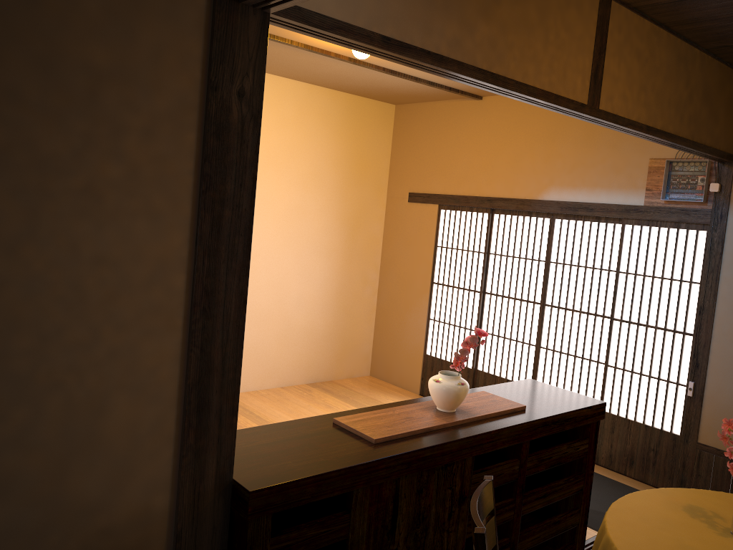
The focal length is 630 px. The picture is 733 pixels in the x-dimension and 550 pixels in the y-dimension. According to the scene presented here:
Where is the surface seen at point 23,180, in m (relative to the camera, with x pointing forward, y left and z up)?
(1.57, 0.85, 0.19)

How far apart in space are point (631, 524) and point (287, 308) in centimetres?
429

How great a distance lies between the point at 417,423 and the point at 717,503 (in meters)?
1.46

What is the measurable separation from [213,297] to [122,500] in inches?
24.9

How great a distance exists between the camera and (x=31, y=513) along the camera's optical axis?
1669 millimetres

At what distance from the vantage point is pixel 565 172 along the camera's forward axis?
5.42 metres

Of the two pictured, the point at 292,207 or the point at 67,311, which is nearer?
the point at 67,311

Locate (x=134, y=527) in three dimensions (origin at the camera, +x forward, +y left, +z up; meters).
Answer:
(1.86, 0.68, -0.79)

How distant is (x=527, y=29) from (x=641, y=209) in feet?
8.67

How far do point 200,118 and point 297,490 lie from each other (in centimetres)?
122

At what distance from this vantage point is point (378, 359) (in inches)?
282

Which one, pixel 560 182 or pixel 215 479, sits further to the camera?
pixel 560 182

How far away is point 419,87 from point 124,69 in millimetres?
4554

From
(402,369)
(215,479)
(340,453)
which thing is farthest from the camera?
(402,369)

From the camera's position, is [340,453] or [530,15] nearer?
[340,453]

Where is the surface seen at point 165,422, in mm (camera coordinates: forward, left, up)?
(1887, 597, -492)

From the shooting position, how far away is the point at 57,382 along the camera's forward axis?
1.67 m

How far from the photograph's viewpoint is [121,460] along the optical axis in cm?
181

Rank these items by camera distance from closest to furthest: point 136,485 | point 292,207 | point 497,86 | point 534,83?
point 136,485 < point 497,86 < point 534,83 < point 292,207

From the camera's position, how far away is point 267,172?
608cm

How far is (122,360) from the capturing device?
70.1 inches

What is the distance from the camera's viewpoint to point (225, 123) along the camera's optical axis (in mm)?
1884

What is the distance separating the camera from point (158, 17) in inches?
68.3
